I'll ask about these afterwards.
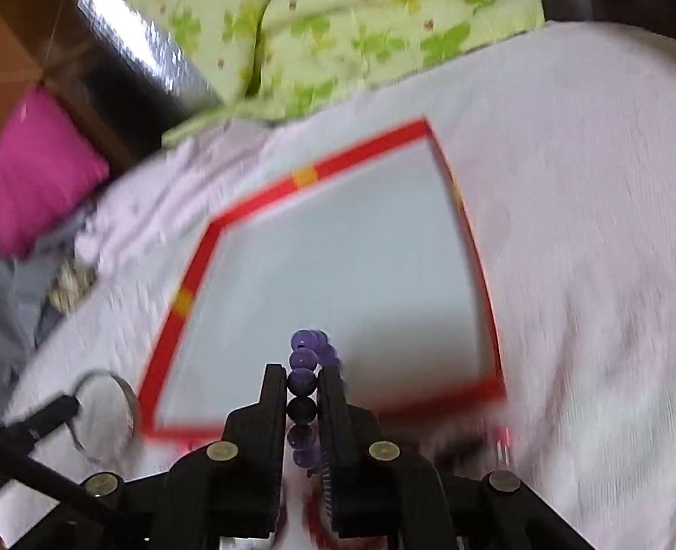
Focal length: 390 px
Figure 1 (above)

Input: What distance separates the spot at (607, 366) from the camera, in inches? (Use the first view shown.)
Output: Seen from the camera, the spot at (607, 366) lies at a depth of 6.3 inches.
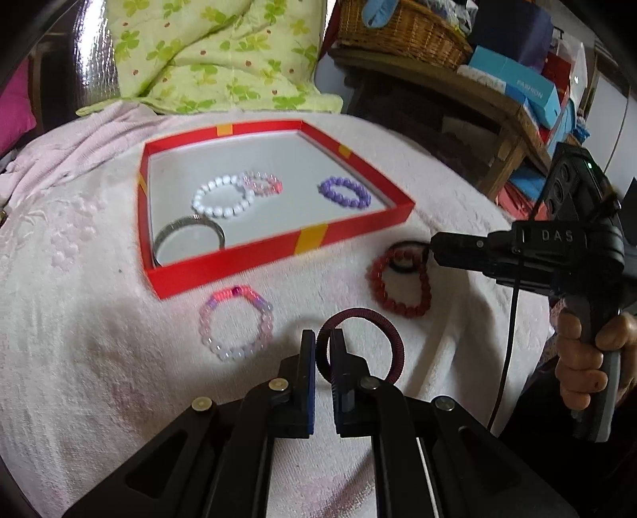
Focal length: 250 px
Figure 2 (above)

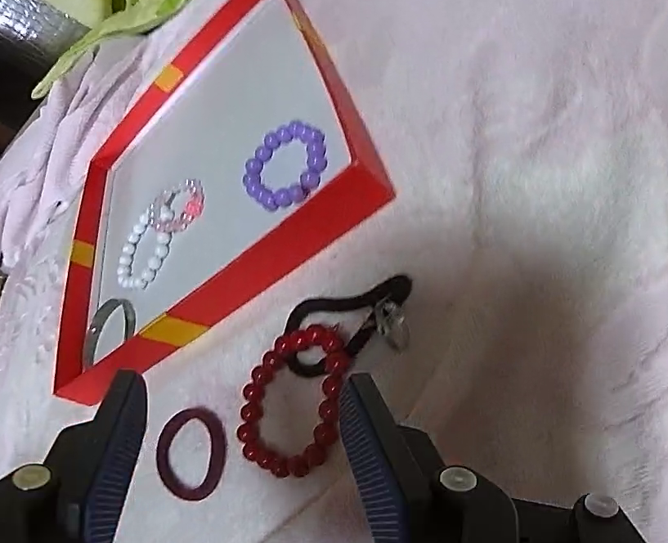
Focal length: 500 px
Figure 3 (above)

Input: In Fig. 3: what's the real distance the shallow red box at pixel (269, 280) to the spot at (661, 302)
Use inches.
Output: The shallow red box at pixel (269, 280) and the spot at (661, 302) sit about 6.8 inches from each other.
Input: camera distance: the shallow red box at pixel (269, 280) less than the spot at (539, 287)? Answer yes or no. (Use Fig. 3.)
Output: no
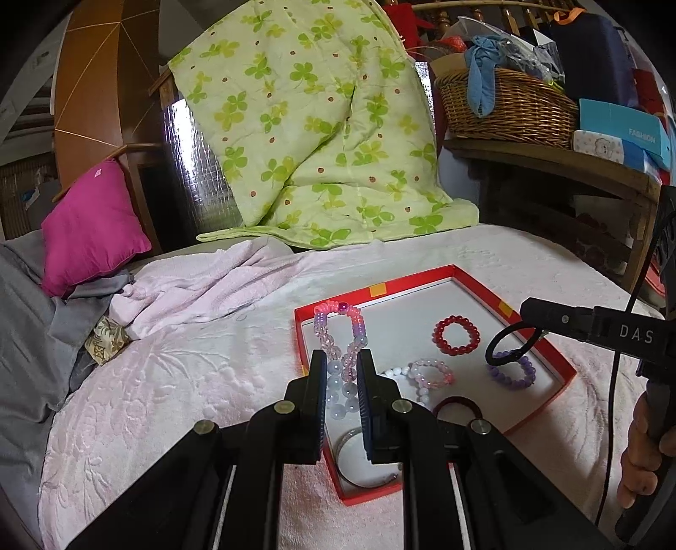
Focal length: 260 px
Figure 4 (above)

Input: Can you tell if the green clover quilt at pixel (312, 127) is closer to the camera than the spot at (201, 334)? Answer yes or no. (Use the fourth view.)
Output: no
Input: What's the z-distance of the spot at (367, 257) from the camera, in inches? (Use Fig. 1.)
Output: From where the picture was taken, the spot at (367, 257) is about 11.5 inches away.
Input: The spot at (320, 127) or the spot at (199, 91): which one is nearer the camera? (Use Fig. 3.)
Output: Looking at the spot at (320, 127) and the spot at (199, 91), what sits nearer the lens is the spot at (320, 127).
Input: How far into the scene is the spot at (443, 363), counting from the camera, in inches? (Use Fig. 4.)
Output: The camera sees the spot at (443, 363) at a depth of 10.2 inches.
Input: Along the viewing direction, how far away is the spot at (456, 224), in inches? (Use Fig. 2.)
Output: From where the picture was taken, the spot at (456, 224) is about 12.3 inches away.
